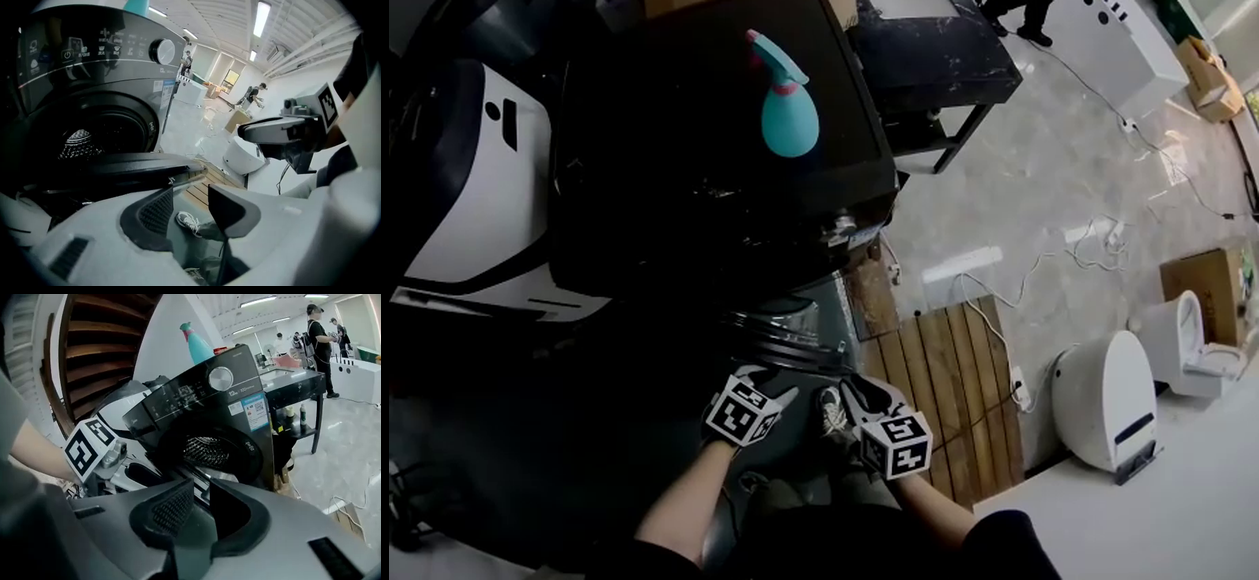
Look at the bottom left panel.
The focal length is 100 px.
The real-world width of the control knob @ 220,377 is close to 6.4 centimeters.
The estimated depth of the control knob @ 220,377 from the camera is 25.1 centimeters.
